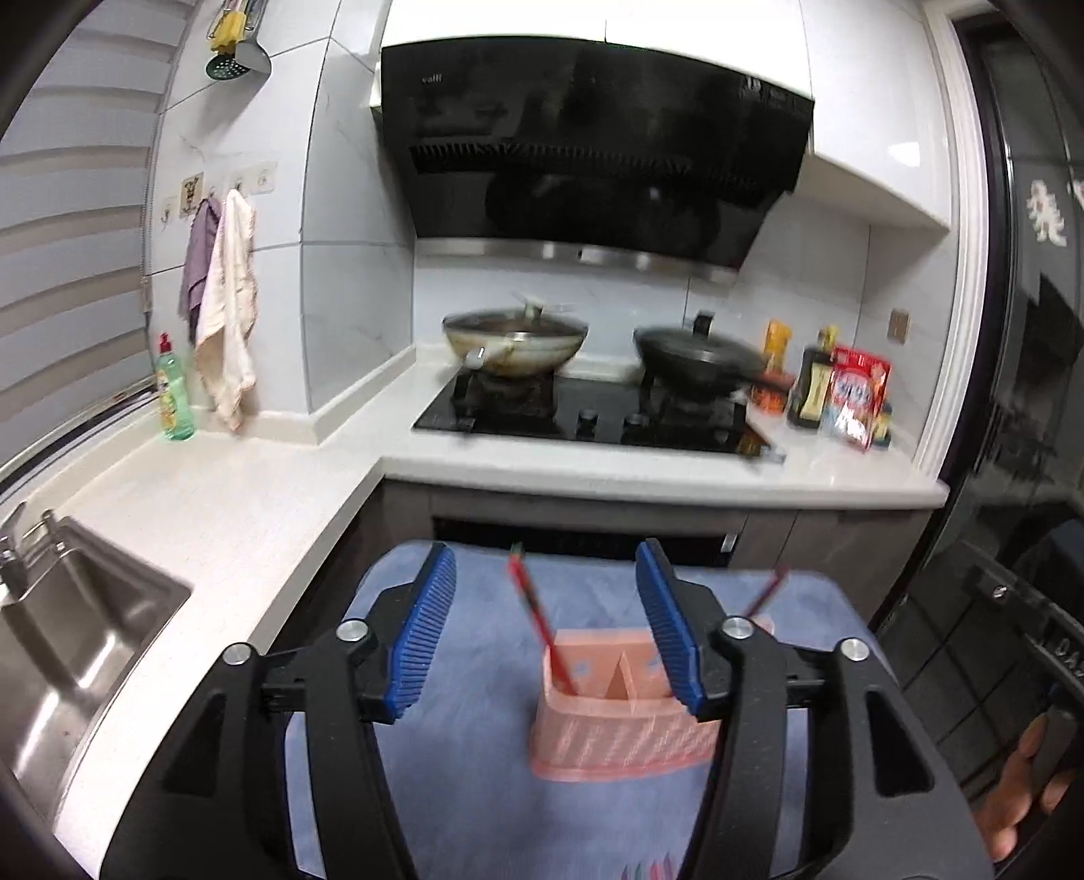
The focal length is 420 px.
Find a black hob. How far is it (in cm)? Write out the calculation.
Pixel: (551, 407)
Edge pixels: (439, 393), (746, 421)
Size in pixels = √((746 − 439)² + (421 − 393)²) = 308 px
Actual size ≈ 71.0 cm
Distance = focal length × actual size ÷ size in pixels = 420 × 71.0 ÷ 308 = 96.8 cm
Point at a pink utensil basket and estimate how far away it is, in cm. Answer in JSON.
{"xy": [627, 728], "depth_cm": 23.7}
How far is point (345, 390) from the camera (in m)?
0.789
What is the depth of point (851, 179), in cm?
62.3
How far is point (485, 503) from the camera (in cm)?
71.2
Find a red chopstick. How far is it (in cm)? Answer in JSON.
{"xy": [521, 575], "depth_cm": 24.0}
